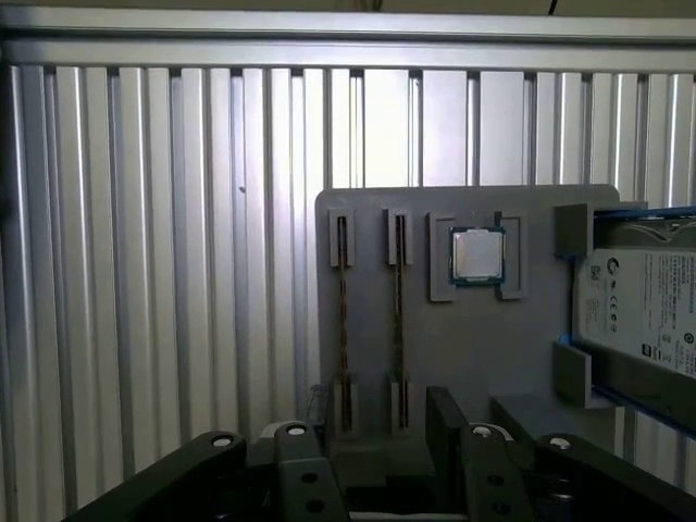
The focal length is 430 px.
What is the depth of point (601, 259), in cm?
25.7
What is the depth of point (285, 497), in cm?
8.1
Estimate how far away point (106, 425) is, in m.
0.294
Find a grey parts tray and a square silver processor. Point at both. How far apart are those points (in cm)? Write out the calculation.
Grey parts tray: at (480, 342), depth ≈ 29.2 cm
Square silver processor: at (476, 247), depth ≈ 27.6 cm
Difference in the image plane ≈ 6.4 cm
Depth difference = 29.2 − 27.6 = 1.6 cm
Distance = √(difference in the image plane² + depth difference²) = √(6.4² + 1.6²) = 6.6 cm
